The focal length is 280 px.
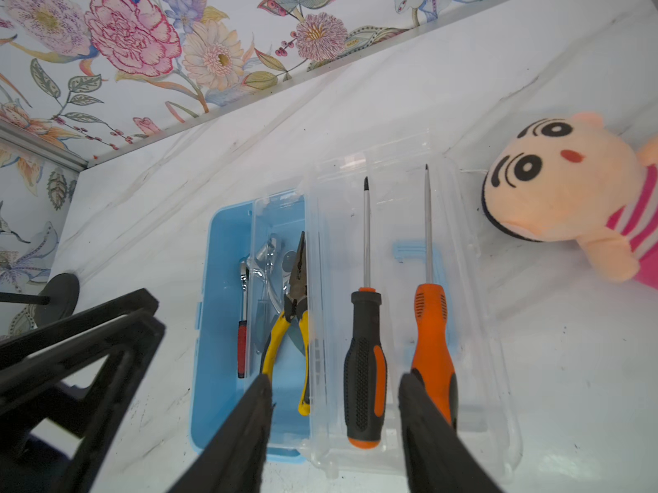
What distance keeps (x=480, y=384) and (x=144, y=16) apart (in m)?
0.657

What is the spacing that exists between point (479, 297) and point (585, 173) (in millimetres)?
141

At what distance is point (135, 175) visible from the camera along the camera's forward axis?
0.617 m

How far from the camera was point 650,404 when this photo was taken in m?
0.232

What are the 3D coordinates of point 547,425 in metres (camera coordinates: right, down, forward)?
(0.195, 0.149, 0.253)

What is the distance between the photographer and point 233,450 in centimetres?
6.6

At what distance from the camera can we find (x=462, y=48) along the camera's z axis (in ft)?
1.254

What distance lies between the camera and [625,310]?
0.251 metres

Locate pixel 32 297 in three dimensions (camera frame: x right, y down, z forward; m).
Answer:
(-0.575, 0.092, 0.551)

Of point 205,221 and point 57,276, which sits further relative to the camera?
point 57,276

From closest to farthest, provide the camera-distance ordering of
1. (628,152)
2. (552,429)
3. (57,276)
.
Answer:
(628,152)
(552,429)
(57,276)

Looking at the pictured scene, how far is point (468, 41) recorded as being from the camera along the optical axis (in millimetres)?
380

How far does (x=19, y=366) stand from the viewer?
100 mm

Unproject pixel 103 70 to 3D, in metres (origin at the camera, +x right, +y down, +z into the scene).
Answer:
(-0.421, -0.308, 0.510)

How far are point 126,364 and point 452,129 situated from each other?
1.289 ft

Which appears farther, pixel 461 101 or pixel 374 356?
pixel 461 101

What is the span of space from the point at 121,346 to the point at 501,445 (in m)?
0.314

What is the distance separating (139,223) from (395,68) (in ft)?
1.807

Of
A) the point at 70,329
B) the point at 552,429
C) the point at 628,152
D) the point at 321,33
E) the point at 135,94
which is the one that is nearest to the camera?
the point at 70,329

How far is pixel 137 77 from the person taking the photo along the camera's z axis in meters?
0.526

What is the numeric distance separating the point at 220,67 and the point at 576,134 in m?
0.546

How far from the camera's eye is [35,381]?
0.333 feet

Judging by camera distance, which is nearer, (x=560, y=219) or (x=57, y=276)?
(x=560, y=219)
